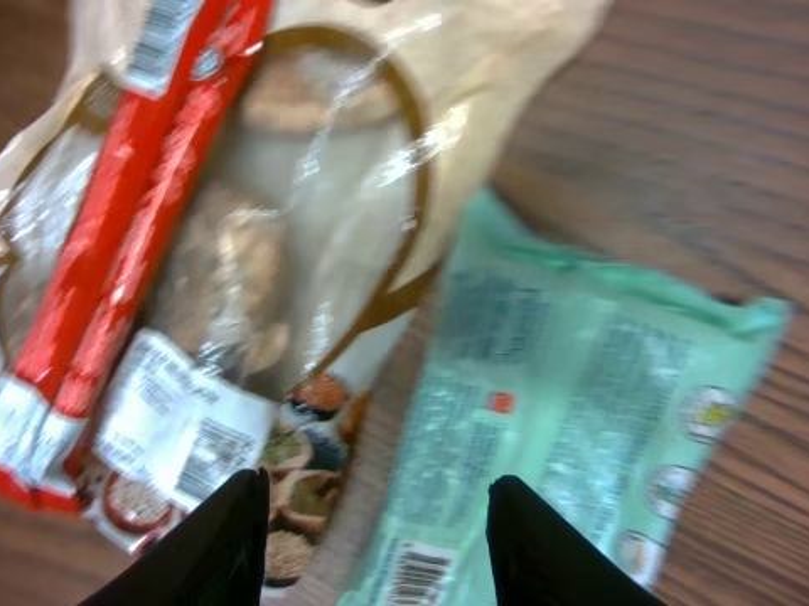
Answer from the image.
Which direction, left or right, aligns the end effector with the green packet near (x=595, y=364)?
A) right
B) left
A
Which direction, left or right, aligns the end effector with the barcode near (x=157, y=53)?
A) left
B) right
A
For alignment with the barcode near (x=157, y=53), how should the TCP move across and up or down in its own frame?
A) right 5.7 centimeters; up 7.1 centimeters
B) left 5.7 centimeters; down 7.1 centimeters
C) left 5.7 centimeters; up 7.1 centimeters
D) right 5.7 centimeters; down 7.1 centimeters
C
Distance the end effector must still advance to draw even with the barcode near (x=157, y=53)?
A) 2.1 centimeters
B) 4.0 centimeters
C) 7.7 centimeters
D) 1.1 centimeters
C
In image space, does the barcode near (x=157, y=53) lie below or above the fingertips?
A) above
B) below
A
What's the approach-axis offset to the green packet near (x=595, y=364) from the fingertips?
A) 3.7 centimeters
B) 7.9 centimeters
A
